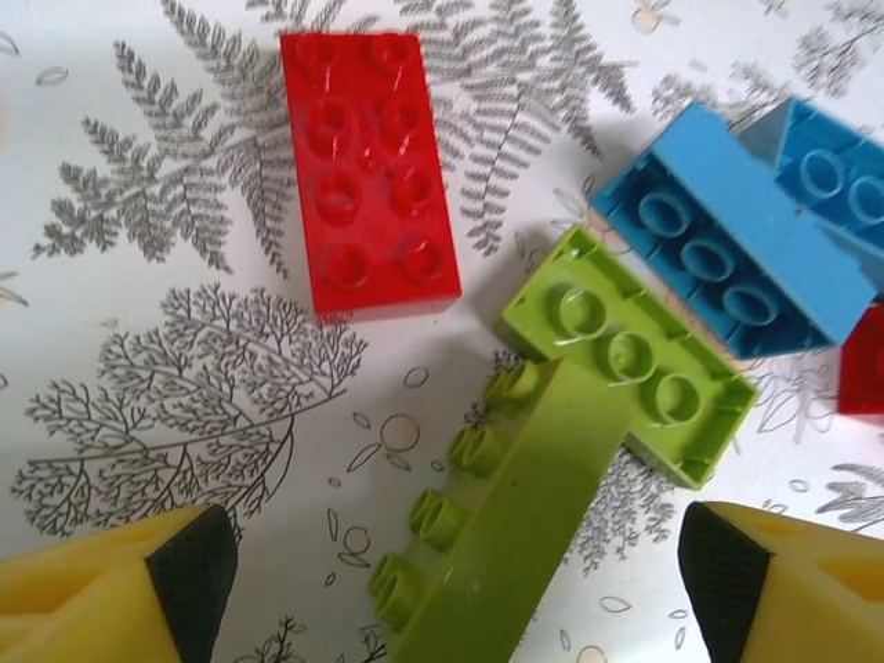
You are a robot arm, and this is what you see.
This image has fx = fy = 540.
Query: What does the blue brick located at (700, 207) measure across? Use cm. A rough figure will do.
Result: It's about 4 centimetres across.
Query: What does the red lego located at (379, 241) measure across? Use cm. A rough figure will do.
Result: It's about 3 centimetres across.
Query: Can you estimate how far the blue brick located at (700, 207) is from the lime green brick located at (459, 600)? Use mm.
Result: They're about 103 millimetres apart.
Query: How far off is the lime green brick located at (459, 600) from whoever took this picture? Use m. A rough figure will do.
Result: Somewhere near 0.10 metres.
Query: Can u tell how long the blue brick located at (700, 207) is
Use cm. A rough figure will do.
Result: It's about 6 centimetres long.
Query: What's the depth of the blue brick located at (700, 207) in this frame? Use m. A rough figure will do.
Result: 0.13 metres.
